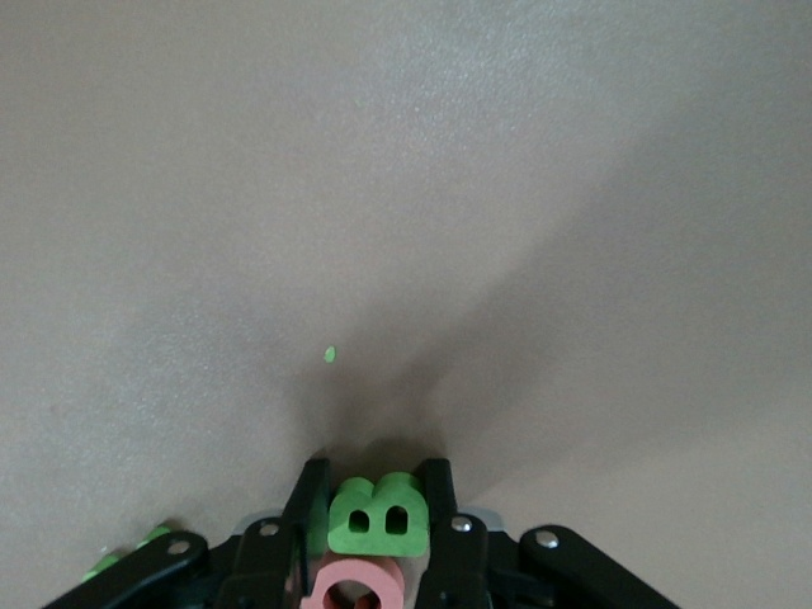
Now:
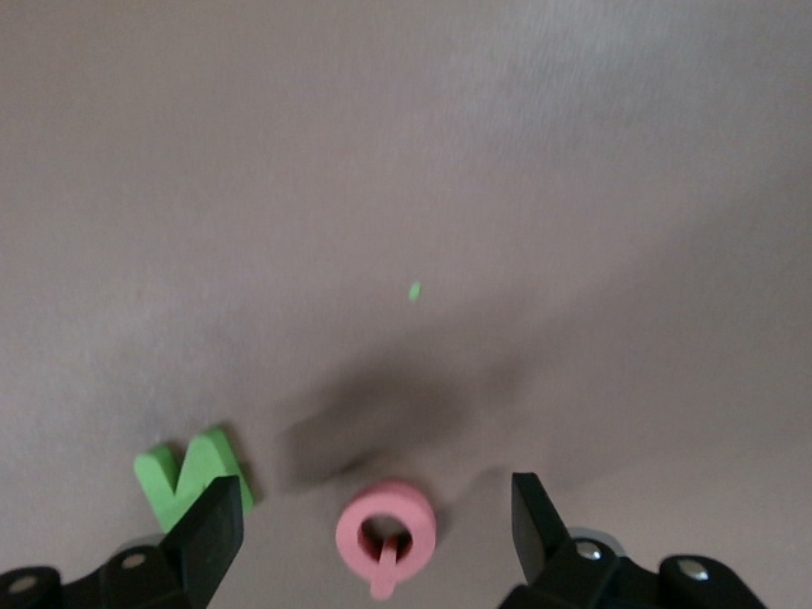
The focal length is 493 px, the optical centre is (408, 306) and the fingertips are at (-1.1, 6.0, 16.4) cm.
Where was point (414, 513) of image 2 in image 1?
[375, 574]
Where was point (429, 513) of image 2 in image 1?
[391, 569]
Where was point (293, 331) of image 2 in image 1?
[217, 417]
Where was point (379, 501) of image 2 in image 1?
[338, 570]
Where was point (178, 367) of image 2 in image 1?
[110, 474]
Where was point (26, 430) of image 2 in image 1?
out of view
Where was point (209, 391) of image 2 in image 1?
[148, 490]
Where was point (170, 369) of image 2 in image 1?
[103, 478]
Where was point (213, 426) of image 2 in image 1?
[158, 525]
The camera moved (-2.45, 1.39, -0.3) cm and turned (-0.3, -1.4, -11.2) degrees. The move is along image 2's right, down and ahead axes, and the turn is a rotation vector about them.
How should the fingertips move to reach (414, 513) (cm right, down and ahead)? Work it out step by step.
Same point in image 1: (375, 574)
Lens distortion: small
Without the rotation = (375, 574) rotated by (0.3, 1.4, 11.2) degrees = (336, 560)
Parallax in x = 336 - 414 = -78 px
Pixels from centre = 336 - 408 = -72 px
Depth = (focal length × move right - pixels from centre × move ahead) / parallax = (493 × (-2.45) - (-72) × (-0.3)) / (-78) = (-1207.85 - 21.6) / (-78) = -1229.45 / (-78) = 15.8 cm
Right of the camera = (x - centre x) × depth / focal length = (414 - 408) × 15.8 / 493 = 0.2 cm
Down from the camera = (y - centre y) × depth / focal length = (513 - 306) × 15.8 / 493 = 6.6 cm
Offset = (right, down, depth) - fingertips = (0.2, 6.6, 15.8) - (-1.1, 6.0, 16.4) = (1.3, 0.6, -0.6) cm
Between the fingers? yes
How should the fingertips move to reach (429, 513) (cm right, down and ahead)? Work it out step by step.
Same point in image 1: (391, 569)
Lens distortion: small
Without the rotation = (391, 569) rotated by (0.3, 1.4, 11.2) degrees = (353, 558)
Parallax in x = 353 - 429 = -76 px
Pixels from centre = 353 - 408 = -55 px
Depth = (focal length × move right - pixels from centre × move ahead) / parallax = (493 × (-2.45) - (-55) × (-0.3)) / (-76) = (-1207.85 - 16.5) / (-76) = -1224.35 / (-76) = 16.1 cm
Right of the camera = (x - centre x) × depth / focal length = (429 - 408) × 16.1 / 493 = 0.7 cm
Down from the camera = (y - centre y) × depth / focal length = (513 - 306) × 16.1 / 493 = 6.8 cm
Offset = (right, down, depth) - fingertips = (0.7, 6.8, 16.1) - (-1.1, 6.0, 16.4) = (1.8, 0.8, -0.3) cm
Between the fingers? yes
